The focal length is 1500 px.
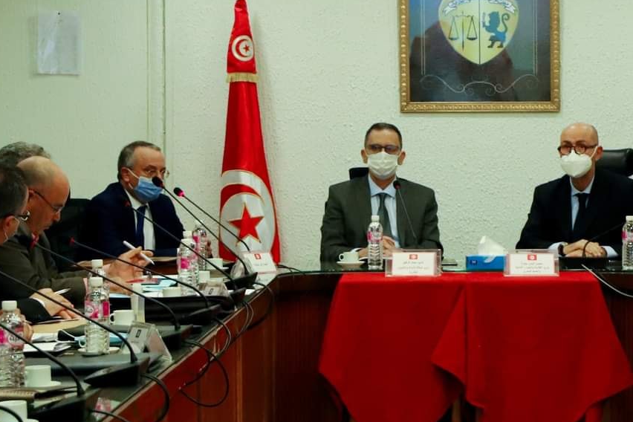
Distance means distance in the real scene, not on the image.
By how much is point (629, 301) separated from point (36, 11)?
11.9ft

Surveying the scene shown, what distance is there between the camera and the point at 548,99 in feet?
24.9

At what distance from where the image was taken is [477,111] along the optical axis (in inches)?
302

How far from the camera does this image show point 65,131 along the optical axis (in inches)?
308

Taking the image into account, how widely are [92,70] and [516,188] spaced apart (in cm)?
225

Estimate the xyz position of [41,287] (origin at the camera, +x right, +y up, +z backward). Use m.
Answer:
(-0.92, -0.26, -5.17)

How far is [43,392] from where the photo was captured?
10.1 ft

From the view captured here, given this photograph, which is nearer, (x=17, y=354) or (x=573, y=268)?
(x=17, y=354)

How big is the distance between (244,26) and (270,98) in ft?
1.34

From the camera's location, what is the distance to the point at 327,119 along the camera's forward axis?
7745mm

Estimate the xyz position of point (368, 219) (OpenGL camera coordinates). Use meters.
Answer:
(0.23, -0.04, -6.58)

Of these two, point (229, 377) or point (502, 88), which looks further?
point (502, 88)

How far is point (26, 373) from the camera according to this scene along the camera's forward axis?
10.5 ft

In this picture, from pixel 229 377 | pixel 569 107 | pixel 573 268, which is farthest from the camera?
pixel 569 107

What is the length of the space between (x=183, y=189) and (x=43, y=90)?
87 cm

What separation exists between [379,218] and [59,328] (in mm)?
2615

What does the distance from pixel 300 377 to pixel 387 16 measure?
97.3 inches

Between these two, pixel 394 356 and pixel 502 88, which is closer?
pixel 394 356

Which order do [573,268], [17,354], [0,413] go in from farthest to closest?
[573,268]
[17,354]
[0,413]

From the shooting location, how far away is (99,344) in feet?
11.8

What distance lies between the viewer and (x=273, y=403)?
5807 millimetres

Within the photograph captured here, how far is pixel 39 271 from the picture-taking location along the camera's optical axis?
533 cm

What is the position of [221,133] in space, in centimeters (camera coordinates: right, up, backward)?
(-49, 40, -780)
